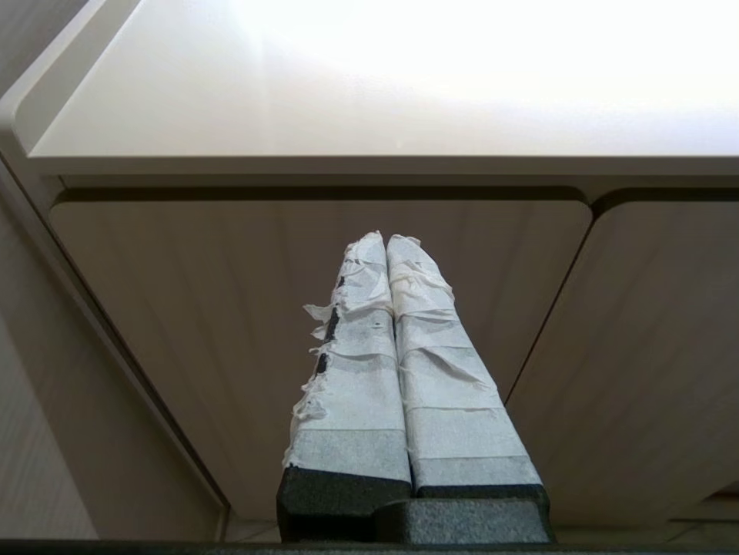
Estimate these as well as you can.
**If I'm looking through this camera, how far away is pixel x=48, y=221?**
391 mm

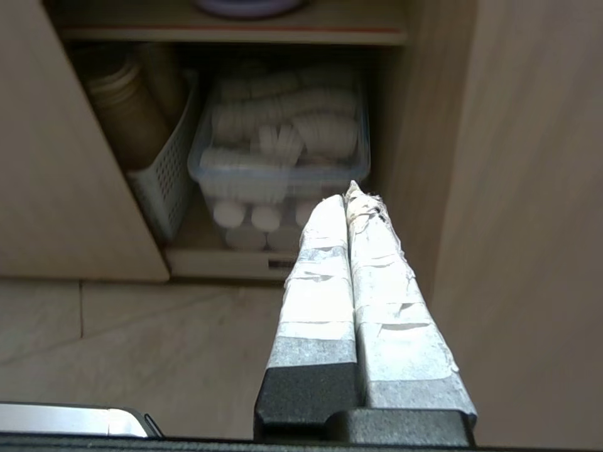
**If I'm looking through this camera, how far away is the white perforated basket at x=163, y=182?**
750 mm

